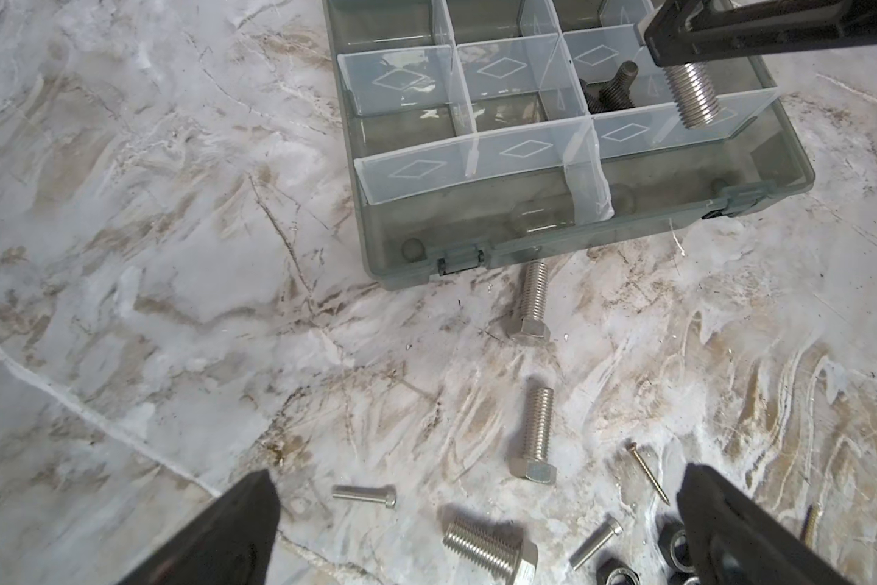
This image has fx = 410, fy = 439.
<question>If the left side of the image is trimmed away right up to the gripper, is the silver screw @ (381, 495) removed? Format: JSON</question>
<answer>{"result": "yes"}</answer>
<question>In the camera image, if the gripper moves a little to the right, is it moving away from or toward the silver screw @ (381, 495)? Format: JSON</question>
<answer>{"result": "away from"}</answer>
